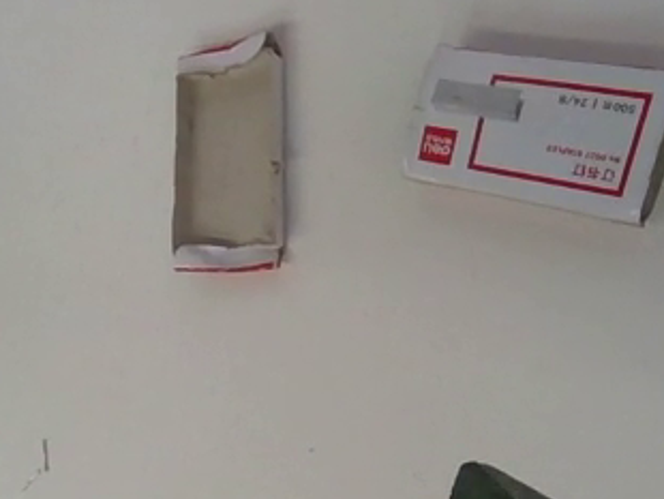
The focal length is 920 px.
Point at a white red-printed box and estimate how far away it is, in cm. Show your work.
Location: (538, 129)
Opposite edges: (529, 200), (558, 60)
Apparent size = √((558 − 529)² + (200 − 60)²) = 143 px
Actual size ≈ 3.7 cm
Distance = focal length × actual size / apparent size = 920 × 3.7 / 143 = 23.8 cm
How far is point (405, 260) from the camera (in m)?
0.28
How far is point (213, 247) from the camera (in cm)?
31.3
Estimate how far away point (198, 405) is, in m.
0.32
